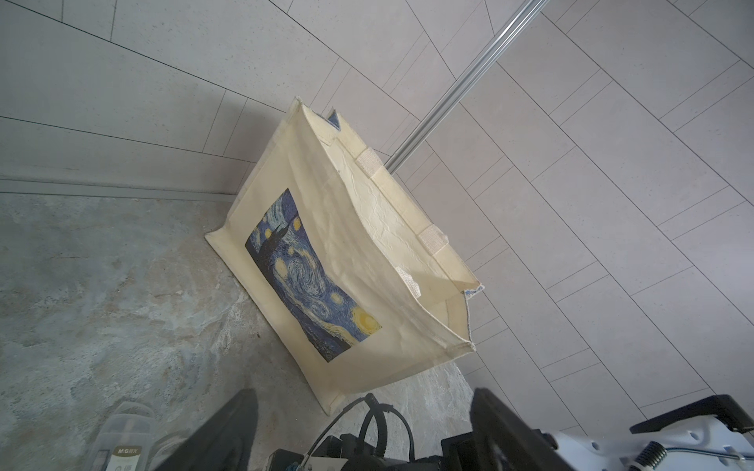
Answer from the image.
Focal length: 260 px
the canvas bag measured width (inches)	11.9
